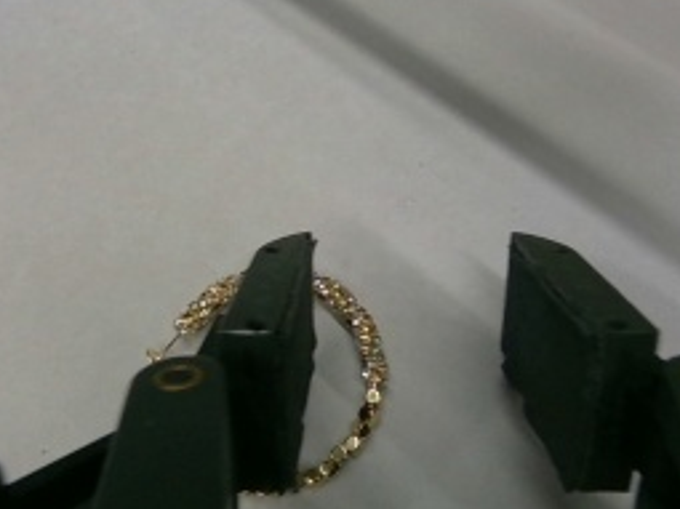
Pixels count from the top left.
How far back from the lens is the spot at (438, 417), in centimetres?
10.5 cm
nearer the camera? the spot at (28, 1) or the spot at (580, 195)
the spot at (580, 195)
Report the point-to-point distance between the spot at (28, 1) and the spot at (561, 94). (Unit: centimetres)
15.1 cm
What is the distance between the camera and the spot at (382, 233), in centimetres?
12.2 cm
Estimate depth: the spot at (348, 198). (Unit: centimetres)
12.7 cm
